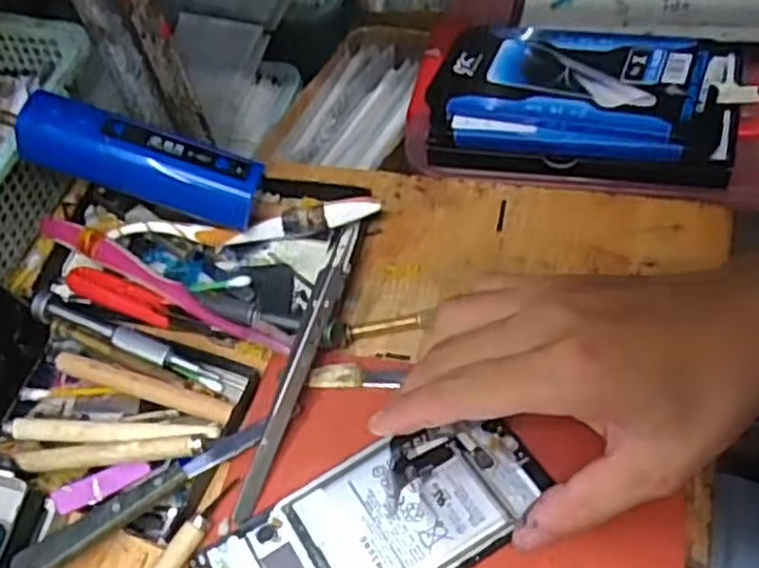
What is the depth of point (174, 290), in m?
0.412
